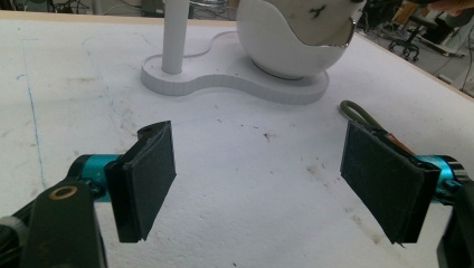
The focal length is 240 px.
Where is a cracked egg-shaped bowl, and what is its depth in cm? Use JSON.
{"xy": [292, 58], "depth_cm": 25.5}
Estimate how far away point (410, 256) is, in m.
0.17
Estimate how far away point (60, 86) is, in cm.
20.7
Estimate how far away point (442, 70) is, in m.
3.08
